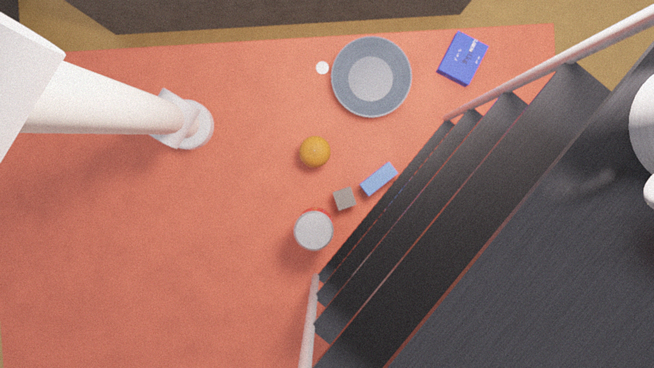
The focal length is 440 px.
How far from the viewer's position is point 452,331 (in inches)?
11.67

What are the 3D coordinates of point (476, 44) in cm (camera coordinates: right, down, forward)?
(30.1, -28.1, 88.2)

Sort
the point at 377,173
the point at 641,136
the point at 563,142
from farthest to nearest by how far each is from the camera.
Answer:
the point at 377,173, the point at 563,142, the point at 641,136

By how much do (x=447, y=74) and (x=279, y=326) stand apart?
2.042ft

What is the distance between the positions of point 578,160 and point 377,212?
2.044ft

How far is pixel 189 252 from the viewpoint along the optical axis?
91.8 centimetres

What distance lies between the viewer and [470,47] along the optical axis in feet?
2.894

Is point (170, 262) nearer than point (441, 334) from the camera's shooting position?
No

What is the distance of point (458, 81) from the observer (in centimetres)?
89.6

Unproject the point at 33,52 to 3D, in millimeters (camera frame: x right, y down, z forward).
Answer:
(-152, -68, 228)

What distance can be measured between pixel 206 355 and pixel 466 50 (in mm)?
826

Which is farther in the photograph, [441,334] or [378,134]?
[378,134]

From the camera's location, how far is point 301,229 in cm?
80.7

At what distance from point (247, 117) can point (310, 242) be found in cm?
30.1

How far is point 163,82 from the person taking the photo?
912mm

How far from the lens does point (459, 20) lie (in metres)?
1.542

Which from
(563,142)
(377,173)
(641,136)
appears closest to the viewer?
(641,136)

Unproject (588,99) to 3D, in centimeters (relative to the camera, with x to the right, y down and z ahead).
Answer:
(26.6, -8.6, 44.7)

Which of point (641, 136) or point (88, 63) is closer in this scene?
point (641, 136)

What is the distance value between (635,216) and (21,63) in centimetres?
38.0

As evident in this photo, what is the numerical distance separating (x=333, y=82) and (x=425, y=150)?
0.235 meters

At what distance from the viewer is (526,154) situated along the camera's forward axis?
0.448 meters

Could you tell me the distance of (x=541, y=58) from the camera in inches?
35.84
